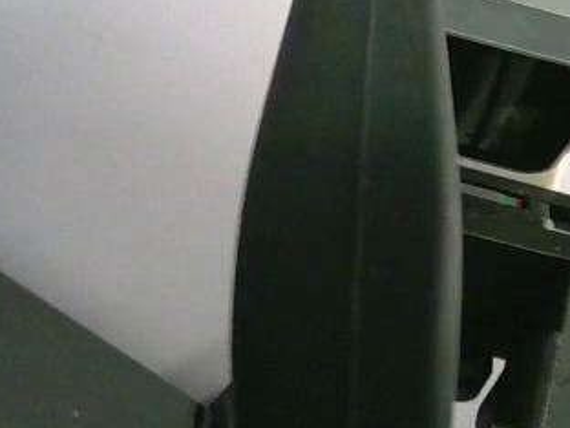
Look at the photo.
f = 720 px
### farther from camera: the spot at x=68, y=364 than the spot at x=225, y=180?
No

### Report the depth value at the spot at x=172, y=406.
Approx. 25 inches

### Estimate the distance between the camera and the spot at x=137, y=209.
Approx. 27 inches

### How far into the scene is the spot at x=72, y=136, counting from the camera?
Approx. 26 inches

